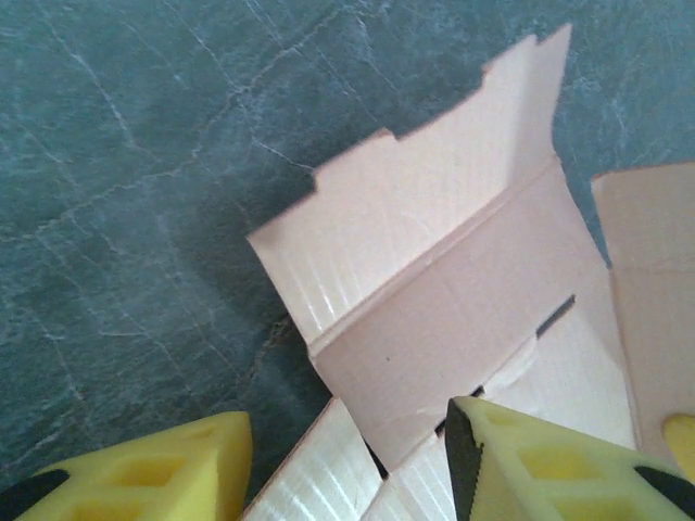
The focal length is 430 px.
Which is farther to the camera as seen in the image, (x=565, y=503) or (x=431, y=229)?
(x=431, y=229)

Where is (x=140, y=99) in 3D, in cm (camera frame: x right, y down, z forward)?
(-4.7, -3.8, 9.8)

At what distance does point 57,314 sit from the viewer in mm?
90

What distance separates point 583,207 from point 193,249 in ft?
0.63

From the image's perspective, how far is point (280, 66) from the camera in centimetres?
11.8

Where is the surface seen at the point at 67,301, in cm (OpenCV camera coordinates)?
(-5.9, 0.9, 9.1)

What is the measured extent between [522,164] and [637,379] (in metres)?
0.11

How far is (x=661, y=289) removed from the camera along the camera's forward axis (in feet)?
0.46

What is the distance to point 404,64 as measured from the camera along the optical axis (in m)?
0.14

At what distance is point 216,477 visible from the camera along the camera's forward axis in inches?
2.74

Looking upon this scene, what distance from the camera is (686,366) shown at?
0.15 meters

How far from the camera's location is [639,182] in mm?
115

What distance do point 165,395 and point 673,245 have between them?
147mm

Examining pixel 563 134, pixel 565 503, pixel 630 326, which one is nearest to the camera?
pixel 565 503

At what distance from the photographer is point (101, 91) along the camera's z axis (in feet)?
0.31

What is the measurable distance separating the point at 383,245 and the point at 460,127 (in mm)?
33

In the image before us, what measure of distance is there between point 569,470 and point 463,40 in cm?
14.9

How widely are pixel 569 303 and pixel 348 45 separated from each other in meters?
0.11

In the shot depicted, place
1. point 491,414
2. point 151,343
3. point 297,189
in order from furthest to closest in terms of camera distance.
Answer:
point 297,189 > point 151,343 > point 491,414

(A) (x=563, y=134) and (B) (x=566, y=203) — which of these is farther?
(A) (x=563, y=134)

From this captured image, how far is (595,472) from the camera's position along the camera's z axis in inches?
2.43

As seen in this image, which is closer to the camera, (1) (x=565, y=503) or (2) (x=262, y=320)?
(1) (x=565, y=503)

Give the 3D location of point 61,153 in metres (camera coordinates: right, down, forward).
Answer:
(-0.060, -0.023, 0.090)
